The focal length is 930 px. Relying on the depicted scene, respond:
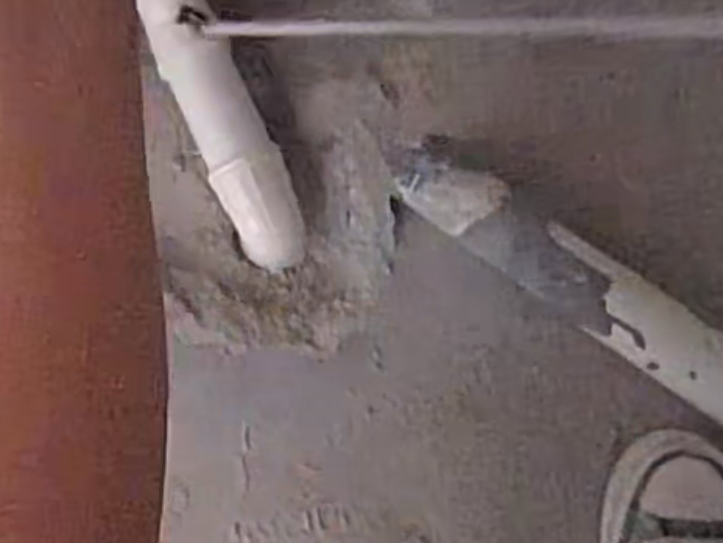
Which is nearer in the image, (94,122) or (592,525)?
(94,122)

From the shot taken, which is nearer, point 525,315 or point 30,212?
point 30,212

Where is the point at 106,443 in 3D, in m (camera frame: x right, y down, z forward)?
(-0.076, 0.051, 0.273)

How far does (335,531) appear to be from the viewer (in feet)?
2.141

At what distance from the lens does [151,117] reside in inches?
26.55

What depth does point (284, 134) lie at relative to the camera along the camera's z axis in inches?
27.42

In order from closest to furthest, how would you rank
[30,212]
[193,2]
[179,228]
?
1. [30,212]
2. [193,2]
3. [179,228]

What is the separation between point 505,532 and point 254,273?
25.0 cm

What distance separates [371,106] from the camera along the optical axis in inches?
26.53

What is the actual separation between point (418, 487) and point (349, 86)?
287 mm

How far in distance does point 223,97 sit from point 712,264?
385mm

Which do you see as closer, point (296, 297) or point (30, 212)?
point (30, 212)

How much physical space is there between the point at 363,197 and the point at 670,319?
21.8 centimetres

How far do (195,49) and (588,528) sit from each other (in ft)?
1.394

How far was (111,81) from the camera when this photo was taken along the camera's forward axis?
273 mm

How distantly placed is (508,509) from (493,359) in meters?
0.103

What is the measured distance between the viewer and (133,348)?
0.280 metres

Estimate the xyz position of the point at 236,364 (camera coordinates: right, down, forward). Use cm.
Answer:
(-8.9, 6.5, 65.4)

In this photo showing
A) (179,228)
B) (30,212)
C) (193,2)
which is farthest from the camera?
(179,228)

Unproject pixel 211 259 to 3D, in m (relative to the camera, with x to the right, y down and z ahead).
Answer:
(-0.112, -0.009, 0.683)

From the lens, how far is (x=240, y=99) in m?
0.659

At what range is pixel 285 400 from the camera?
0.658 m

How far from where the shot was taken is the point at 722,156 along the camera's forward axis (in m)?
0.712
